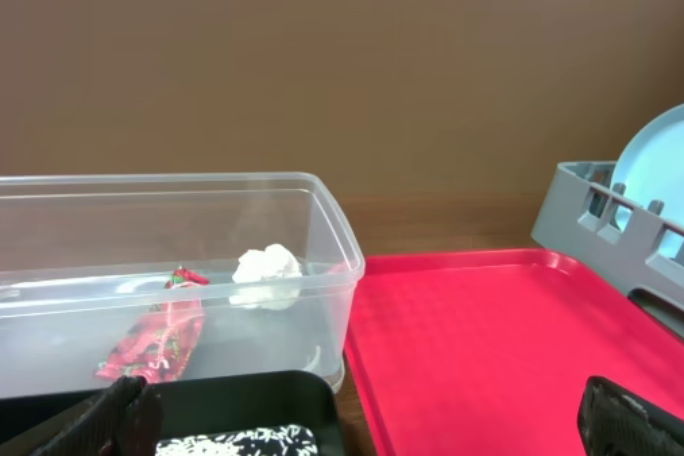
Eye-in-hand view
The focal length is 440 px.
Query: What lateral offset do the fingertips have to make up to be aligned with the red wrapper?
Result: left: 12.7 cm
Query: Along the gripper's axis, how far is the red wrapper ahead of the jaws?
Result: about 12.9 cm
